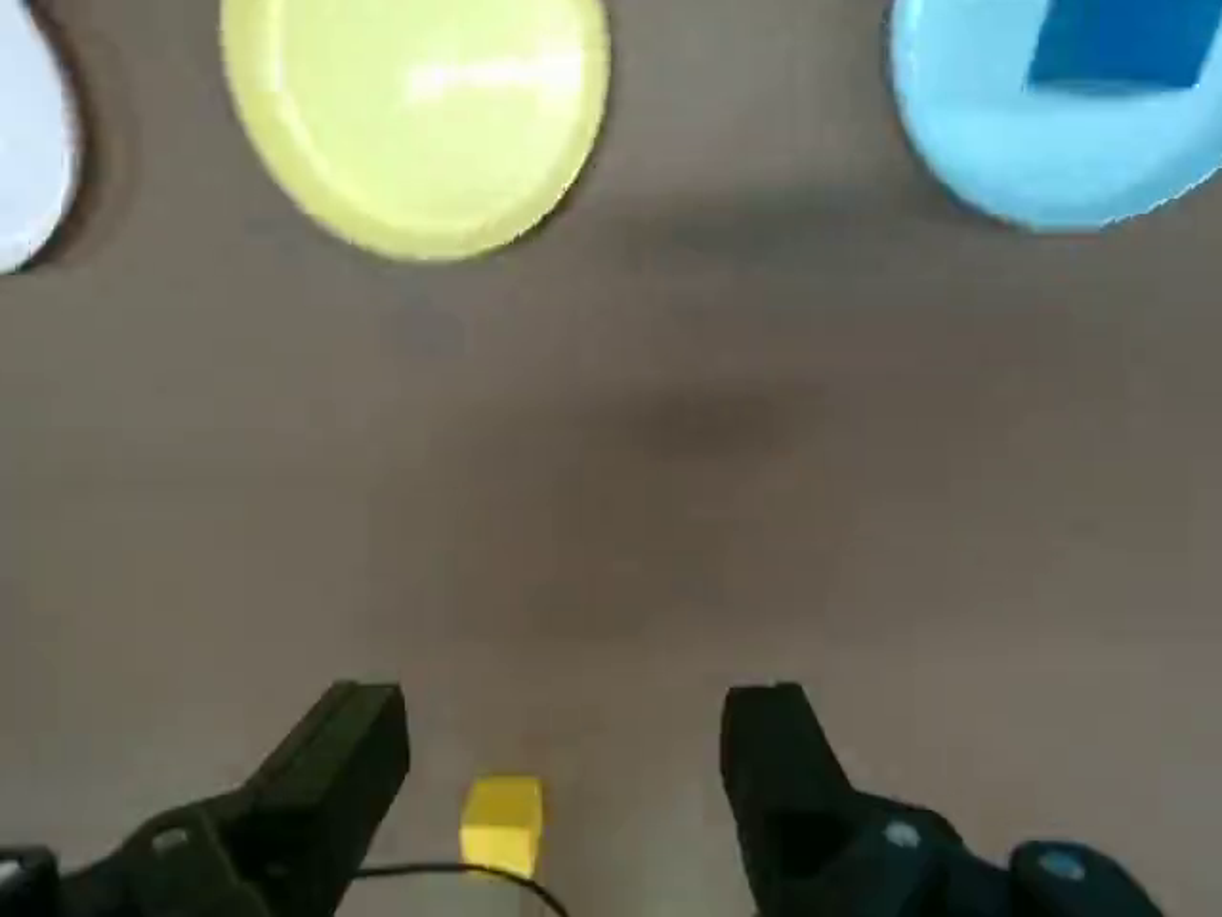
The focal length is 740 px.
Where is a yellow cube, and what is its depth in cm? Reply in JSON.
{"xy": [503, 816], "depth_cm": 52.1}
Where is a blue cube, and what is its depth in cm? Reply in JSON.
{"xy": [1100, 46], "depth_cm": 30.6}
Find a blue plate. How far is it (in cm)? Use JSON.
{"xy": [1079, 157], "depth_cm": 35.3}
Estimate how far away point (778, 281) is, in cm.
39.4
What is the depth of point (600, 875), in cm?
59.6
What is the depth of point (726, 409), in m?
0.425
